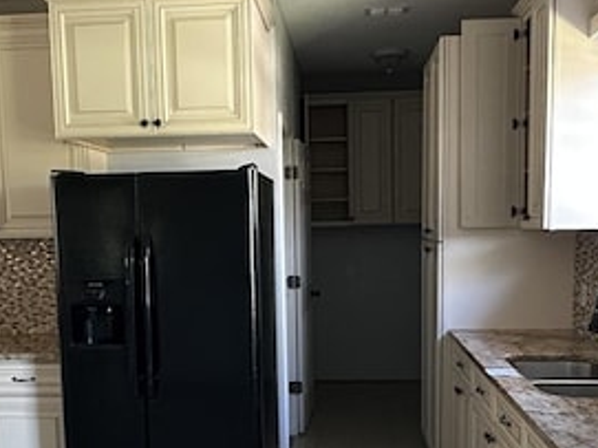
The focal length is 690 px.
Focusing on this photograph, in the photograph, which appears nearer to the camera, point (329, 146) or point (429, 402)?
point (429, 402)

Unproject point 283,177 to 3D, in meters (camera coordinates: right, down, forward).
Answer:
(-0.10, -0.27, 4.28)

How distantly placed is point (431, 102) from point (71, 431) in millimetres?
2470

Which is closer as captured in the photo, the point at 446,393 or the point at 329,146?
the point at 446,393

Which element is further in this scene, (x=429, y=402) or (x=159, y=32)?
(x=429, y=402)

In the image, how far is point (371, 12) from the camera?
405cm

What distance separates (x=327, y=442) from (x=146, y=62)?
105 inches

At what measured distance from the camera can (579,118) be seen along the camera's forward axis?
2.84 meters

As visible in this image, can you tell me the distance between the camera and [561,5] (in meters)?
2.83

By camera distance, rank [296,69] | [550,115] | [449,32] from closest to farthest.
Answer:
[550,115] → [449,32] → [296,69]

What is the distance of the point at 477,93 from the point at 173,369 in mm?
1960

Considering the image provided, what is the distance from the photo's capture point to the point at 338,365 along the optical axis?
612 cm

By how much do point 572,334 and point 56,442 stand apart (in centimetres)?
252

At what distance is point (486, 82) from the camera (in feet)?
11.3

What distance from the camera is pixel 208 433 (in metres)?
2.88

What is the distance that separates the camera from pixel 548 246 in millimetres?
3470

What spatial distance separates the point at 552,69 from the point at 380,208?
3.04 m

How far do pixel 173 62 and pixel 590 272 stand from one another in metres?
2.11

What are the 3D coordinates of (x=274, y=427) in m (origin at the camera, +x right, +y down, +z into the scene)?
(-0.12, 1.02, 3.38)

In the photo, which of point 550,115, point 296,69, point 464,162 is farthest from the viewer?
point 296,69

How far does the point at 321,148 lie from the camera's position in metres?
6.02

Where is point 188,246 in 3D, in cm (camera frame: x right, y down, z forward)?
(-46, 10, 287)

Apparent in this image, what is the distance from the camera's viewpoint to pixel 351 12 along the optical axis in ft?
13.3
